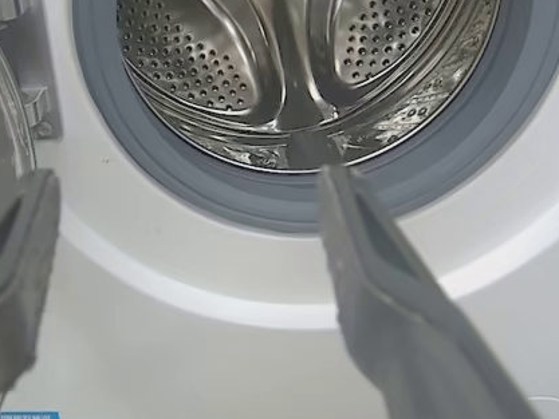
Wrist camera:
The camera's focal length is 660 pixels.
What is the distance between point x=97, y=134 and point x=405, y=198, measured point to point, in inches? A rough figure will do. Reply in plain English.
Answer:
Somewhere around 10 inches.
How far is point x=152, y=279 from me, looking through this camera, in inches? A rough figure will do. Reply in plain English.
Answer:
I'd estimate 21 inches.
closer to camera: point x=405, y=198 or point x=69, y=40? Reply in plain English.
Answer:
Point x=69, y=40 is nearer the lens.
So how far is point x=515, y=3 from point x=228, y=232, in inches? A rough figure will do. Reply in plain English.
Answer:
roughly 11 inches
